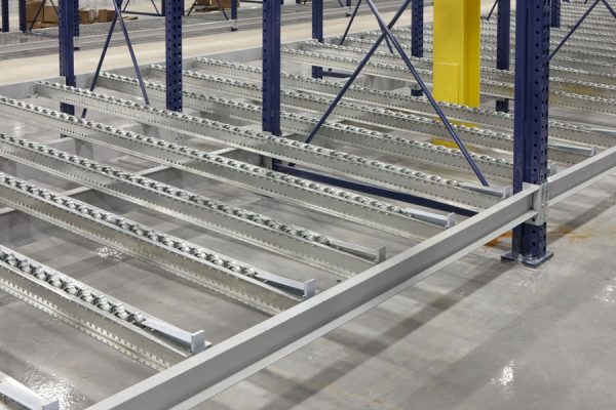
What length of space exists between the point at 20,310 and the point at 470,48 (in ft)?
14.1

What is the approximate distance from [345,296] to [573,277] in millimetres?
1969

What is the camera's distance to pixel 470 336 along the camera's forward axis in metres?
4.19

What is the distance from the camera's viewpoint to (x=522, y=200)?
4.94 m

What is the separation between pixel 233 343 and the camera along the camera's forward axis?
120 inches

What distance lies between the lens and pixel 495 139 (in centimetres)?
604

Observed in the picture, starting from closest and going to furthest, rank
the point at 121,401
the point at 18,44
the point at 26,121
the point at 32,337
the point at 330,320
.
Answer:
the point at 121,401, the point at 330,320, the point at 32,337, the point at 26,121, the point at 18,44

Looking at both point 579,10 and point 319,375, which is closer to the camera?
point 319,375

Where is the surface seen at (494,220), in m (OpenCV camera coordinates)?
(0.94, 0.08, 4.61)

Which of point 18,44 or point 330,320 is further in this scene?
point 18,44

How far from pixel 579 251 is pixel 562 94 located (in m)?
2.41

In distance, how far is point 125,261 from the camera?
511cm

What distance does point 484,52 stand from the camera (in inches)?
427

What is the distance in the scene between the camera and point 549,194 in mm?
5180

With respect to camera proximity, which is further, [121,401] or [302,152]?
[302,152]

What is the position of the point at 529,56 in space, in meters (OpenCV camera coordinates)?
(1.23, -0.82, 5.04)

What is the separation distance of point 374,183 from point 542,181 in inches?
39.3

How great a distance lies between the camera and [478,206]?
497cm

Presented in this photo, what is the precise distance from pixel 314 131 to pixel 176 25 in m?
1.52

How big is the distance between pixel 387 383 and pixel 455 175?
10.9ft

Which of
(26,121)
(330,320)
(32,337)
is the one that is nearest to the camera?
(330,320)

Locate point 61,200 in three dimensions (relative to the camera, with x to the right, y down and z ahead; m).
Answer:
(-1.30, -0.02, 4.79)

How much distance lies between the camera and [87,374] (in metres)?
3.80
